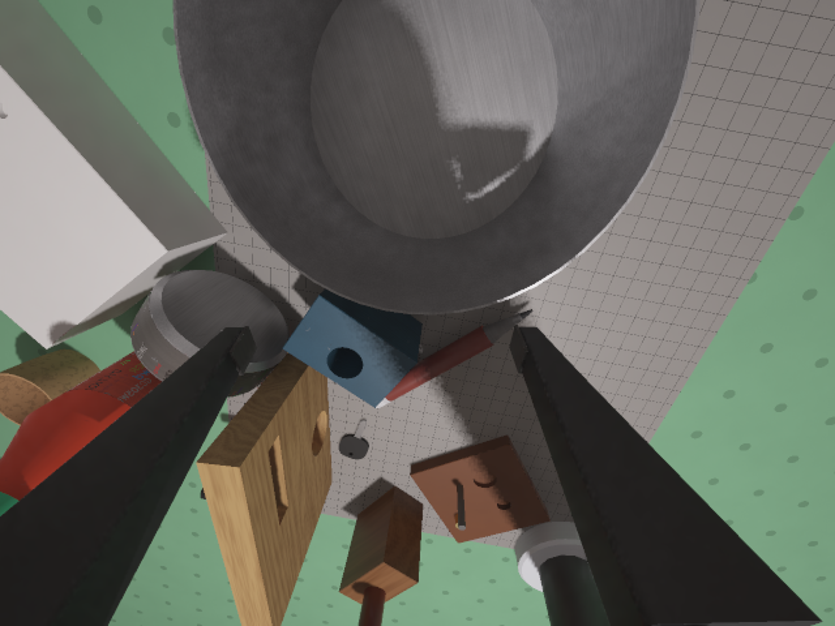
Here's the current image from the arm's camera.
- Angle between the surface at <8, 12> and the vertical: 0°
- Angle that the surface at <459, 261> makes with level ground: 72°
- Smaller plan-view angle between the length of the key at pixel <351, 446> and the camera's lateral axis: 68°
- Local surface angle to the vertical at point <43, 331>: 90°
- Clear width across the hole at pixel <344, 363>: 23 millimetres
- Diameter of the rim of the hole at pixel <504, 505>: 13 millimetres
